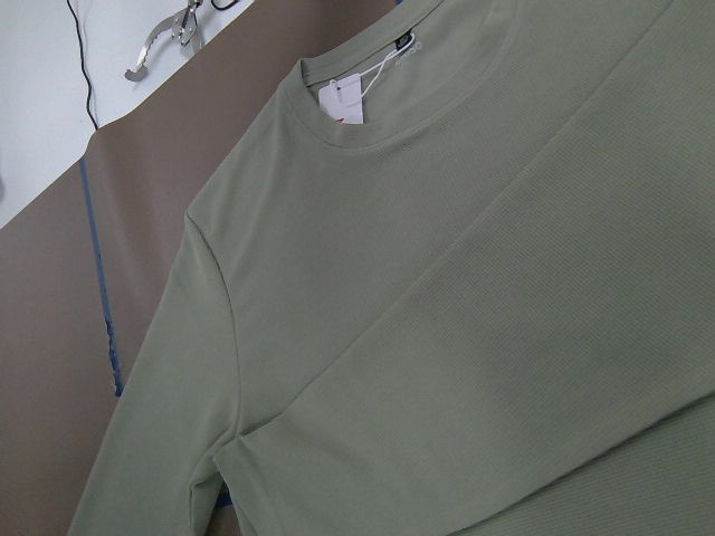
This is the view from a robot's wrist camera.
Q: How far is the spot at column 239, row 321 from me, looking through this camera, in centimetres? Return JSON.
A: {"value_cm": 43.5}
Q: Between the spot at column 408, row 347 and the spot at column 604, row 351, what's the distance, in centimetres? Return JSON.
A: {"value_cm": 12.2}
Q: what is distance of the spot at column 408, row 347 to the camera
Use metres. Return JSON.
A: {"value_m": 0.351}
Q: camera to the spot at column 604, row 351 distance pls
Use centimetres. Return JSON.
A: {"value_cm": 28.8}
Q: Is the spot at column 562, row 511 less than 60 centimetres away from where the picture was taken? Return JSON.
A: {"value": true}
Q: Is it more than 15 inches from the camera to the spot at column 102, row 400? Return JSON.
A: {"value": true}
